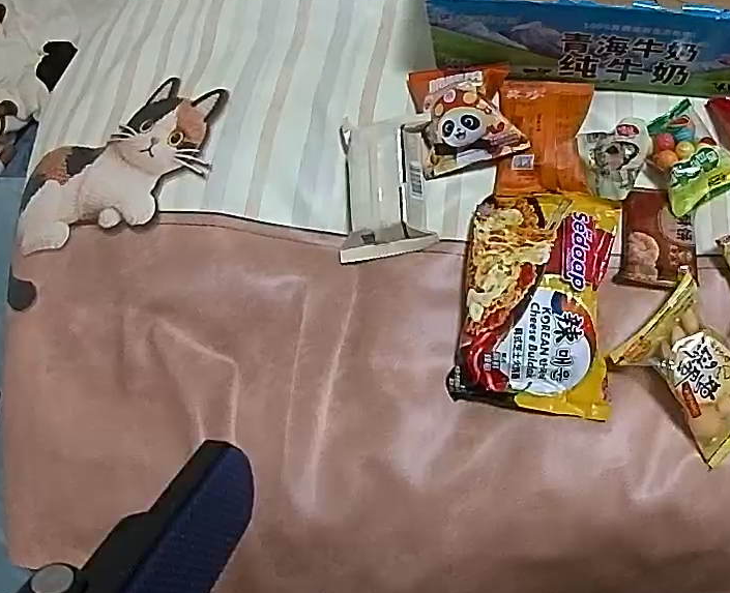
[request] Where along the depth axis is the brown pouch at (654,254), counting from the camera? Tell me briefly.
[reply] Somewhere near 0.478 meters.
[request] What's farther from the viewpoint: the yellow puff bag at (717,383) or the white carton at (385,197)? Answer in a sentence.
[reply] The white carton is more distant.
[request] Check whether the distance from the camera to the big noodle pack at (535,316) exceeds 0.7 meters. (yes/no)
[reply] No
[request] Distance between the bed at (302,383) and the green candy bag at (691,166) please
Tell me briefly.
[reply] About 0.366 meters, straight-line.
[request] Any idea how far the brown pouch at (654,254) is from the surface at (582,119)? Tell me briefly.
[reply] 0.135 meters
[request] How far from the camera would you say the surface at (255,224) is? Answer in a sentence.
[reply] The surface at (255,224) sits about 0.524 meters away.
[request] If I'm looking through this camera, how far away is the orange pack at (546,150)? Tell me briefly.
[reply] About 0.503 meters.
[request] How far away does the bed at (302,383) sit from the point where this was shot? Tell me briefly.
[reply] Estimated at 0.495 meters.
